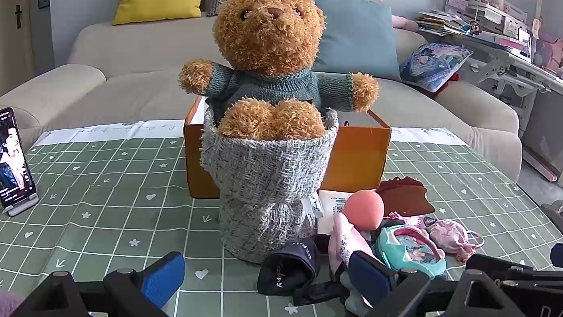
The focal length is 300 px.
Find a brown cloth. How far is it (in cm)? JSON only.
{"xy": [404, 193], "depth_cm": 41.3}
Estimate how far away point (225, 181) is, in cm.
27.2
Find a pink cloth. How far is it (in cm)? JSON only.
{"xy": [341, 241], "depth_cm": 28.6}
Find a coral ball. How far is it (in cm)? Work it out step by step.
Pixel: (365, 211)
Edge pixels: (350, 195), (380, 223)
Span in the image = √((380 - 350)² + (223 - 195)²) = 41 px
Real span ≈ 5.0 cm
Distance = focal length × real span / span in the image = 300 × 5.0 / 41 = 36.6 cm
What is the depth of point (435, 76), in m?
1.066
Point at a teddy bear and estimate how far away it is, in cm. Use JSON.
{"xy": [269, 38], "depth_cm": 24.7}
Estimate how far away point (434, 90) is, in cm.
106.4
